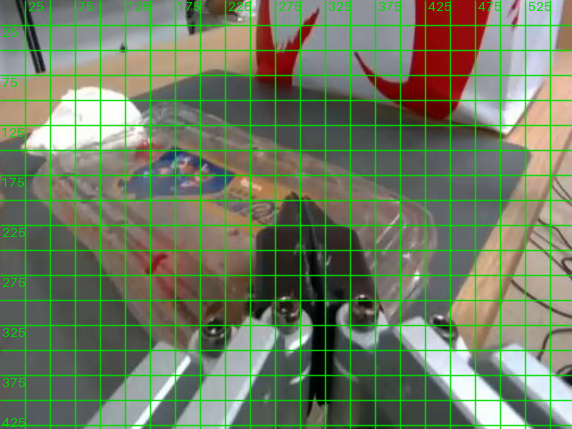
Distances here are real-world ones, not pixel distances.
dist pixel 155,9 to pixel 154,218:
3109mm
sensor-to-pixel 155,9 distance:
2852mm
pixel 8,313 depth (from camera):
174mm
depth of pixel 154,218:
191mm
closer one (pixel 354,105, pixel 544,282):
pixel 354,105
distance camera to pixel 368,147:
308mm
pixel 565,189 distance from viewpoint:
1810mm
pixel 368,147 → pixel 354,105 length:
85mm
